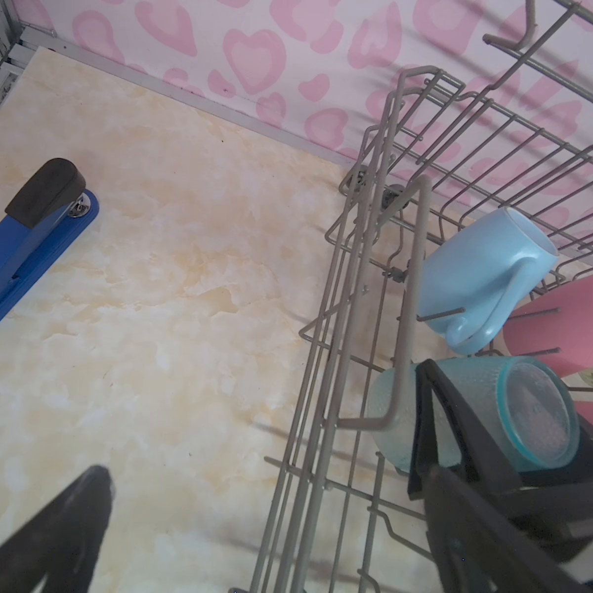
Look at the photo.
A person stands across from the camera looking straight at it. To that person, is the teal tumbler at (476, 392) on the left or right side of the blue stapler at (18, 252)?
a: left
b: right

a

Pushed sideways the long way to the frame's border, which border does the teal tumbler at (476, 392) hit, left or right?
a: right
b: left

b

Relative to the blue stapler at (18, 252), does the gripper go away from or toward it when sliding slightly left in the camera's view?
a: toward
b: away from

a

